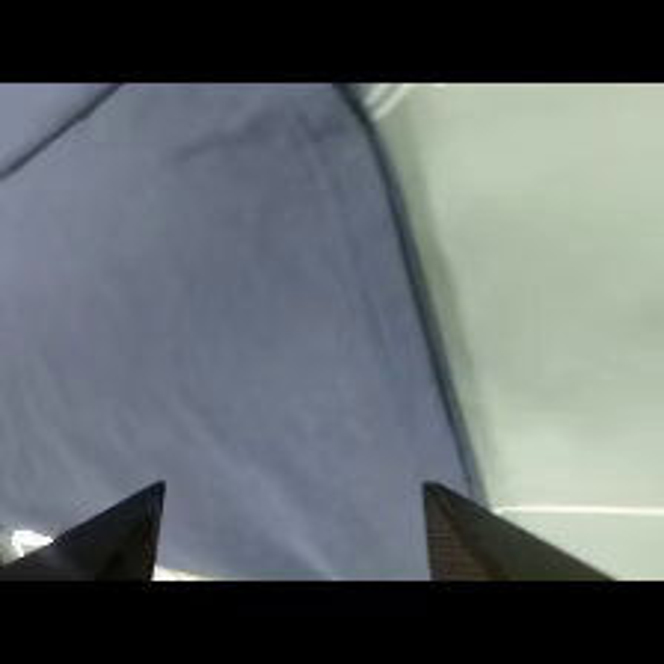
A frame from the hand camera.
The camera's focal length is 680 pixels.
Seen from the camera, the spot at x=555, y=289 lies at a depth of one hundred seventy-six millimetres.
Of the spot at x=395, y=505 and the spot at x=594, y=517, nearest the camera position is the spot at x=594, y=517.
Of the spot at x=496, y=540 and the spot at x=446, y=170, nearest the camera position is the spot at x=496, y=540.
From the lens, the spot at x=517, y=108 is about one hundred sixty-five millimetres away.
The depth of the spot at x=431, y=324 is two hundred five millimetres.
